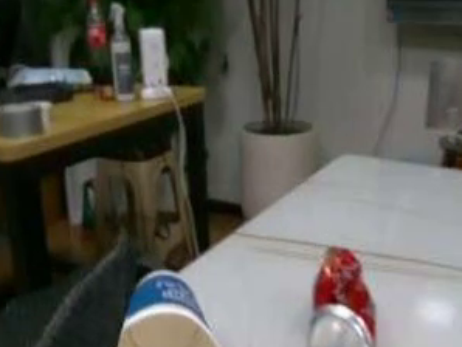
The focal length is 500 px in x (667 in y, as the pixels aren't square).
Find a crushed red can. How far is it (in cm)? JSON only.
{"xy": [343, 322], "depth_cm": 36.8}
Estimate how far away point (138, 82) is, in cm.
170.5
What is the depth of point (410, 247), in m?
0.617
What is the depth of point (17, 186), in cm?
116.3
